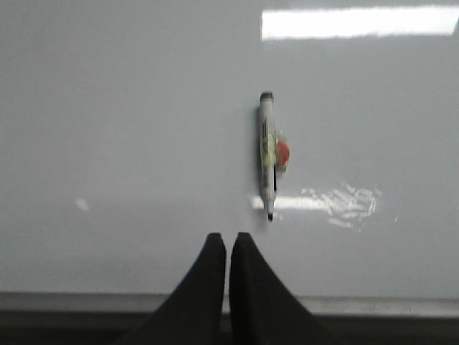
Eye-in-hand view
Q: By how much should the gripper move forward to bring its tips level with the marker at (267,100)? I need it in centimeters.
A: ~27.0 centimeters
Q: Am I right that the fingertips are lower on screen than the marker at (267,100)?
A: yes
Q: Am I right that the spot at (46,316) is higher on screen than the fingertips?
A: no
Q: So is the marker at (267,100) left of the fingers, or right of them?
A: right
